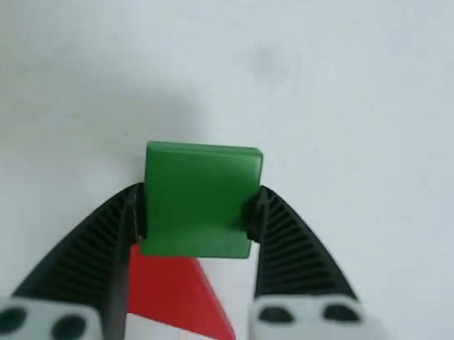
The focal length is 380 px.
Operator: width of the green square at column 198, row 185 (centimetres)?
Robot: 3.1 cm
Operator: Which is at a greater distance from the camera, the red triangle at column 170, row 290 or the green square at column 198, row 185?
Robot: the red triangle
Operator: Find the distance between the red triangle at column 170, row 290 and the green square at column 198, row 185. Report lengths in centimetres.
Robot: 6.9 cm
